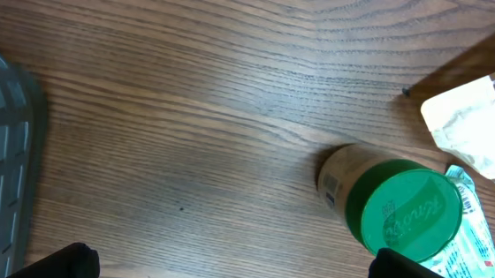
**I'd like to know the width of the green-lid jar.
A: 11.3 centimeters
B: 6.3 centimeters**
B

**how far away is the teal packet from the camera in this shot
A: 24.8 centimeters
B: 11.7 centimeters**
A

